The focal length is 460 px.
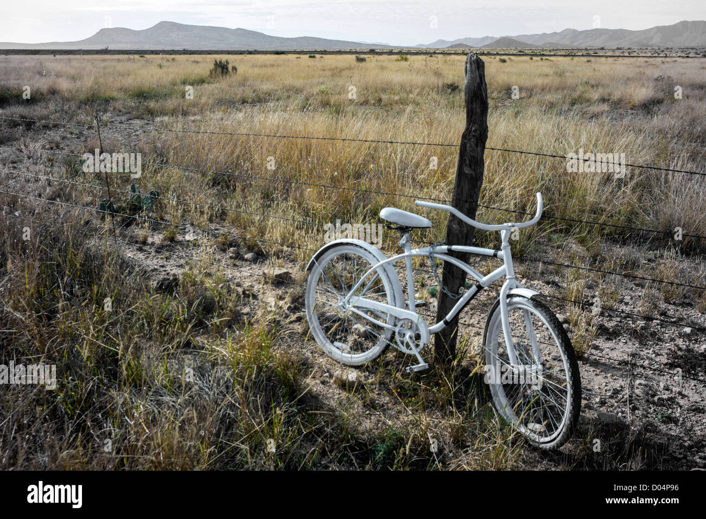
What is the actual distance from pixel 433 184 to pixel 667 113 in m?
9.34

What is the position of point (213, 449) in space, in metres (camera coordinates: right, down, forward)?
(-0.68, 0.92, 2.24)

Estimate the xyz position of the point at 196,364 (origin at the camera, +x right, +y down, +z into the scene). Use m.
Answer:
(-0.98, 0.65, 2.89)

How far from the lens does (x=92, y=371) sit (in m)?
2.77

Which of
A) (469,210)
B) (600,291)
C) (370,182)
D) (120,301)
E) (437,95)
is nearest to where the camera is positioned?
(469,210)

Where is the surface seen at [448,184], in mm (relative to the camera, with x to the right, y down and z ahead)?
(1175, -915, 5652)

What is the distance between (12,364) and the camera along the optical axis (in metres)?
2.74

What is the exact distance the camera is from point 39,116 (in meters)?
12.2

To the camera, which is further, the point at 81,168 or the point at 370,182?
the point at 81,168

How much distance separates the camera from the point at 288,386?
2.82 metres

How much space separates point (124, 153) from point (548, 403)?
23.6 ft

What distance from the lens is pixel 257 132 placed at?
7.25 metres

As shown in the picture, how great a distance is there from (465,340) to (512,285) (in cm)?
79

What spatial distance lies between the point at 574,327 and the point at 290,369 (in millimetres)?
2289

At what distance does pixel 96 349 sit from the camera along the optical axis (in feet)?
9.59

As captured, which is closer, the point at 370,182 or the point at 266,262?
the point at 266,262

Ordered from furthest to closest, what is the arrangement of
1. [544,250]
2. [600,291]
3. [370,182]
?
[370,182] > [544,250] > [600,291]

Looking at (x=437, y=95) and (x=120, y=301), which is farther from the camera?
(x=437, y=95)

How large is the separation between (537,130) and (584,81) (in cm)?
1572

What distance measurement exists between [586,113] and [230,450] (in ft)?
43.5

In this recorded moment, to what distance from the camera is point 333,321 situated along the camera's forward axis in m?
3.70

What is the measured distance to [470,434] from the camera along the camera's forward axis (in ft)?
8.57
